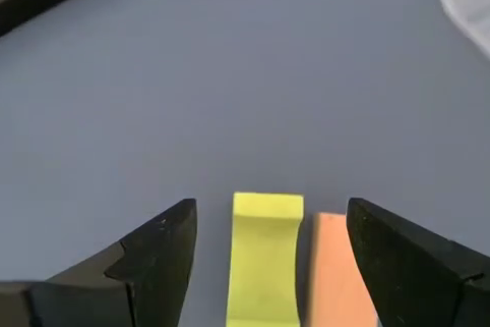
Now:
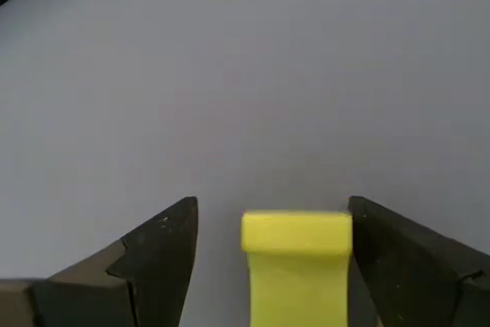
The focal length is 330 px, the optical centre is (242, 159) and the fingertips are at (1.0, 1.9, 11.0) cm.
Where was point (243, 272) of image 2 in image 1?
[228, 230]
